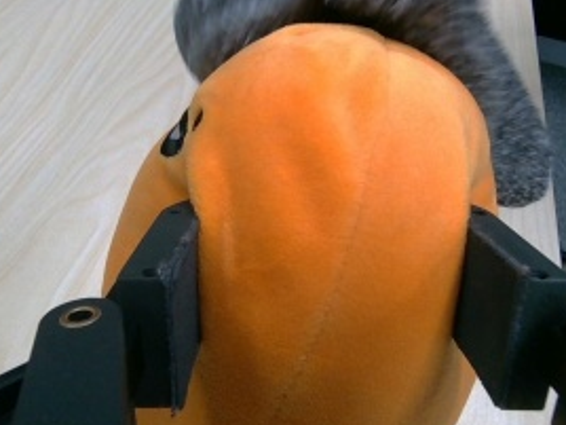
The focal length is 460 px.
distance from camera to pixel (3, 144) in cm? Tell me briefly. -> About 27.3 cm from the camera.
I'm wondering how far pixel (353, 390) is from pixel (267, 193). (in cm) Tell me briefly. -> I'd say 3.8 cm.
How far is pixel (370, 324) from where the picture was taken in cm? Tell me briefly. -> Close to 8.0 cm.
Depth to pixel (345, 157), please. (in cm) Tell me briefly. -> That's 8.1 cm.
Please tell me the depth of pixel (112, 119) as seen from the camera. (in cm) Tell me briefly. -> 28.5 cm from the camera.
In this picture, how far from the camera is pixel (267, 193) in cm? Tell me briefly. -> 8.2 cm or so.
What's the straight distance from pixel (398, 136) over to pixel (3, 144) in cm? Tell me briefly. -> About 27.0 cm.
Distance of pixel (398, 136) from the lens in cm? Tell me briefly. -> Maybe 8.4 cm.
